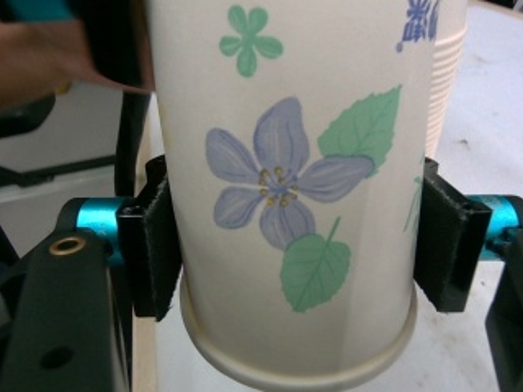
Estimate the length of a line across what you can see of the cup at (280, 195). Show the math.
True span ≈ 5.6 cm
Edges: (172, 195), (419, 195)
Apparent span = 419 − 172 = 247 px
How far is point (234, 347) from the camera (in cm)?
8.5
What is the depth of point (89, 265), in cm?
6.7
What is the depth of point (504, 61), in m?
0.391
